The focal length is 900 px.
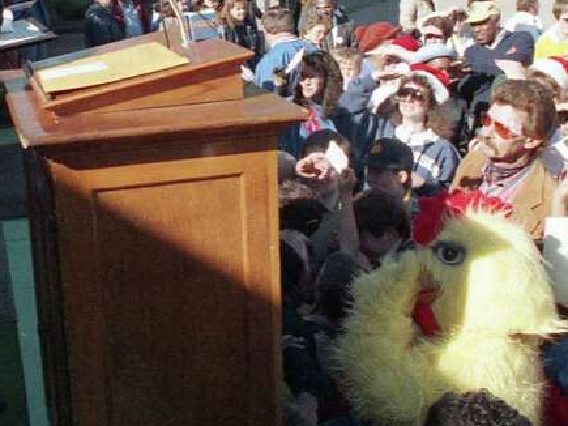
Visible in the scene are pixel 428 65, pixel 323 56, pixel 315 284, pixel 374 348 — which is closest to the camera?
pixel 374 348

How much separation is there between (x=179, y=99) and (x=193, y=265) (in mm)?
374

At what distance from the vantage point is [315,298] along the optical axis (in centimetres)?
319

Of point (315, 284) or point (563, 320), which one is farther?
point (315, 284)

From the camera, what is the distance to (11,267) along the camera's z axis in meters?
4.64

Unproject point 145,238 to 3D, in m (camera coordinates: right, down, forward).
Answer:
(-0.31, 0.06, 1.98)

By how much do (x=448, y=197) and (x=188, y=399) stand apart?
135 cm

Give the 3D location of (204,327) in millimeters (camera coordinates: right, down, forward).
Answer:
(-187, 260, 2102)

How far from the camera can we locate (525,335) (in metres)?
2.28

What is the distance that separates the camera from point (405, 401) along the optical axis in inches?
87.2

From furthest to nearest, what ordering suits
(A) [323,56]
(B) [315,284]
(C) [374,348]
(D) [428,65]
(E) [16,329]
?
(D) [428,65] → (A) [323,56] → (E) [16,329] → (B) [315,284] → (C) [374,348]

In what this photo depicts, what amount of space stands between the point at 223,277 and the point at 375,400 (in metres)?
0.49

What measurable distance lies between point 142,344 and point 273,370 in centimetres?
33

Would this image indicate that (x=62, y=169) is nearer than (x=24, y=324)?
Yes

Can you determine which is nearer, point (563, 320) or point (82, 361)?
point (82, 361)

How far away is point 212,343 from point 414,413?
19.3 inches

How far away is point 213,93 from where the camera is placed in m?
2.03

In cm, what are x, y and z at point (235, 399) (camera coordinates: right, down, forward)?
(-12, 43, 218)

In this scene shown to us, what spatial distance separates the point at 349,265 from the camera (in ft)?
9.72

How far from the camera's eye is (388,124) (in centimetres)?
514

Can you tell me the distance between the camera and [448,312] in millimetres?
2215

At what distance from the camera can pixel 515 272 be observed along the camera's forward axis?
2.20 m

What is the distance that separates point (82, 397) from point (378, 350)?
704mm
